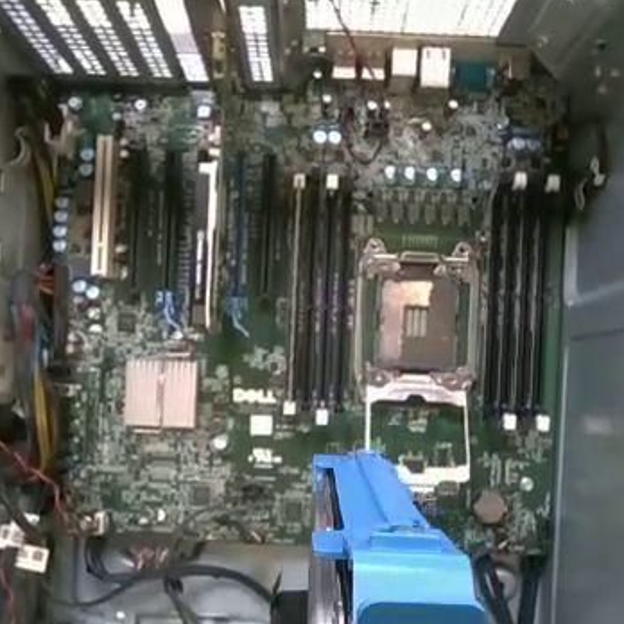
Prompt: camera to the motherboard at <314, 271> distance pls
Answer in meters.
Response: 0.440 meters.

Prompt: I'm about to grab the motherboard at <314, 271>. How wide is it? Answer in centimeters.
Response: 31.4 centimeters.

